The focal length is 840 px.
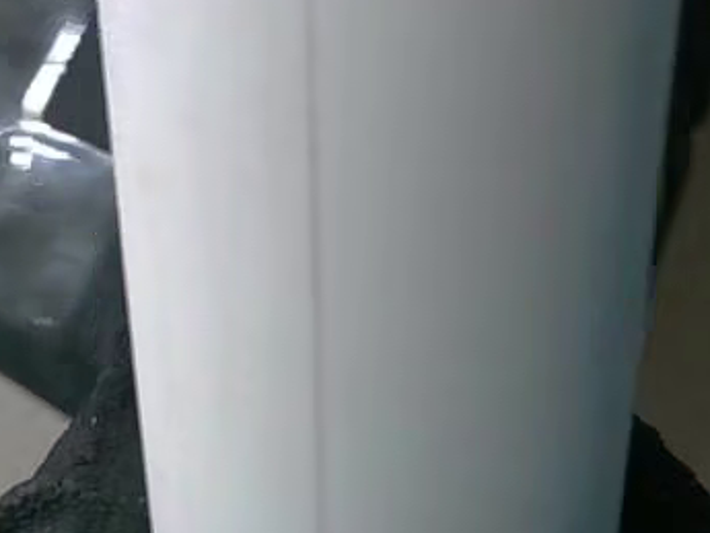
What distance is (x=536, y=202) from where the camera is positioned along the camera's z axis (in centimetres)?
5.4

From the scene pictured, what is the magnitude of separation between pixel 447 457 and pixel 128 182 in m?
0.028

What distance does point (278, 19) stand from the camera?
0.050 metres

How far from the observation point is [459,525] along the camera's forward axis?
0.178ft

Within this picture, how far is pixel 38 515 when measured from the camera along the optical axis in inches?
2.41

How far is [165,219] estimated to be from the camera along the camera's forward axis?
55 mm

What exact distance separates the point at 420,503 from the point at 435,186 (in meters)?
0.020

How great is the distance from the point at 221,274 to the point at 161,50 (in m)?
0.015

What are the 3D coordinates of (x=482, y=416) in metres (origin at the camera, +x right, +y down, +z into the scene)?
(0.008, 0.010, 0.054)

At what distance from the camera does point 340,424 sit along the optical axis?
5.3cm

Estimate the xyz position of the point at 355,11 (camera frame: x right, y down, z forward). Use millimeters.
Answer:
(0, -15, 50)

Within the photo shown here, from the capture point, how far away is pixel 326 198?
5.2 centimetres

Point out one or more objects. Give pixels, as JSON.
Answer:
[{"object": "leg", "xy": [406, 268]}]

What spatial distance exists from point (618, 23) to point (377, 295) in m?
0.022

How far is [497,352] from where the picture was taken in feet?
0.178
